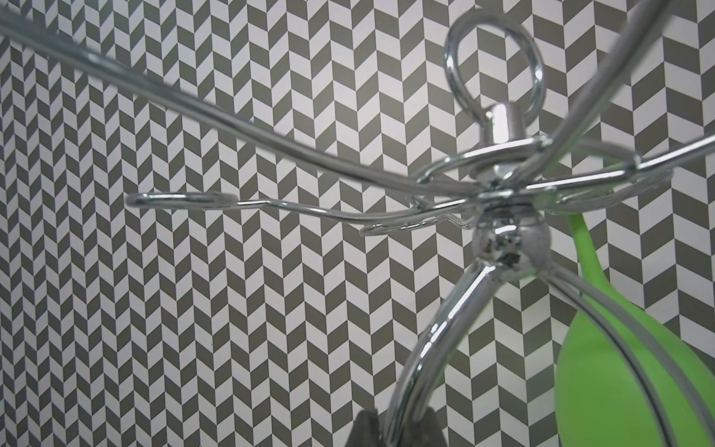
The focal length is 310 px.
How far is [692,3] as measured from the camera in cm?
27.4

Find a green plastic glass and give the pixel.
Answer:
(608, 385)

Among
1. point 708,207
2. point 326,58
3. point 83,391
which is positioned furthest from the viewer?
point 83,391

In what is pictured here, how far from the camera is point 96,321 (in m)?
0.429

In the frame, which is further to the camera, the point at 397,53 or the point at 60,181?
the point at 60,181

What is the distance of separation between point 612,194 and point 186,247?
1.387 feet

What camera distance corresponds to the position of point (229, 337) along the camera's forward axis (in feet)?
1.250

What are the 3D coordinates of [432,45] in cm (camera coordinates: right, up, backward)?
(7.9, 17.3, -33.4)

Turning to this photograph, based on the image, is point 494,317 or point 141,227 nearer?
point 494,317

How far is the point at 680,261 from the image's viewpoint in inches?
10.59

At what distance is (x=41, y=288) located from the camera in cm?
45.2

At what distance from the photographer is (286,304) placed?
0.365 m

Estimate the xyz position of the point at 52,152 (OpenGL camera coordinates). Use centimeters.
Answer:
(-42.7, 9.2, -44.5)

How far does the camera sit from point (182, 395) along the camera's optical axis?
39.4 centimetres

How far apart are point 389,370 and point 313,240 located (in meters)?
0.157

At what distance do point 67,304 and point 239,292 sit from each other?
0.897ft

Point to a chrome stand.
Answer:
(438, 331)

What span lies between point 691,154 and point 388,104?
295 mm

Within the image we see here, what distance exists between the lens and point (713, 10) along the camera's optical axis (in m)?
0.270
